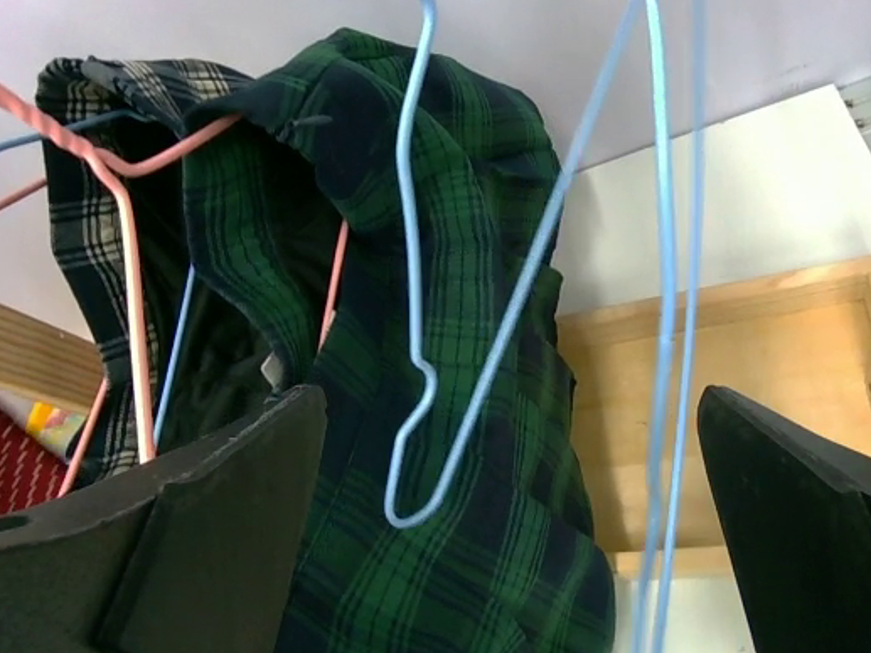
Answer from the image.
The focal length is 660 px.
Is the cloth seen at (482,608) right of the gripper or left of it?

left

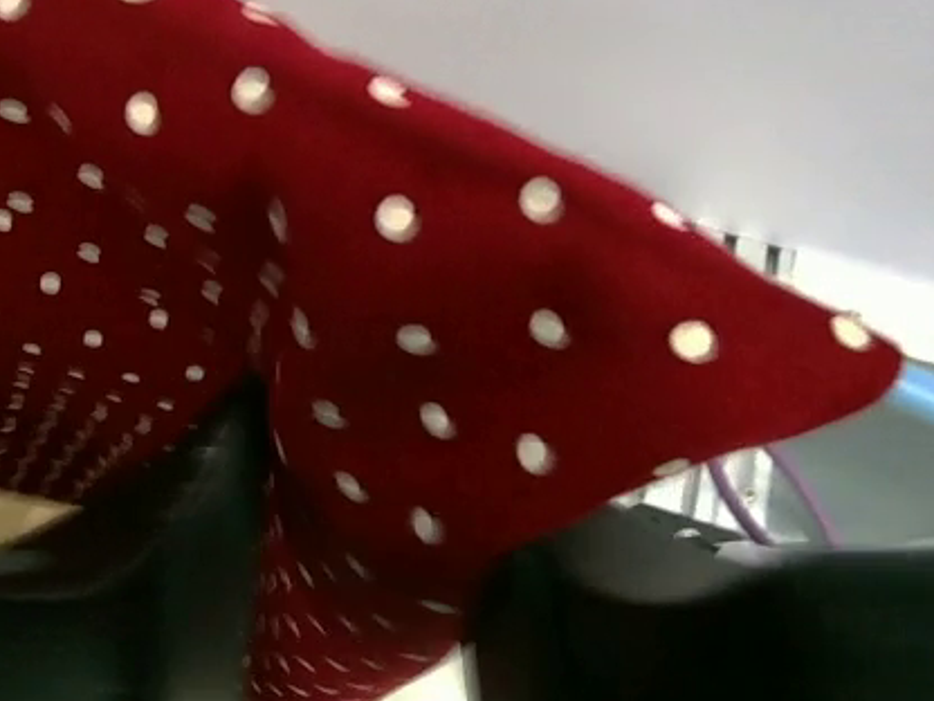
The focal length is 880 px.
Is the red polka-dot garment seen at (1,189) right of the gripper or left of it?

left

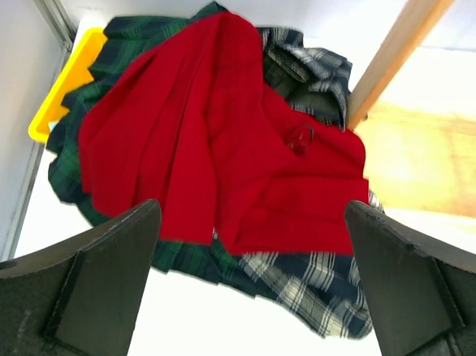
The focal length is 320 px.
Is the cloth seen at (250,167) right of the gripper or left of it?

left

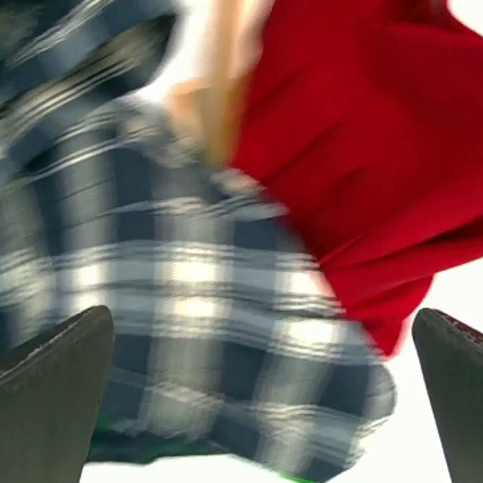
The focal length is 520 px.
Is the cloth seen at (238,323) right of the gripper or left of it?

left

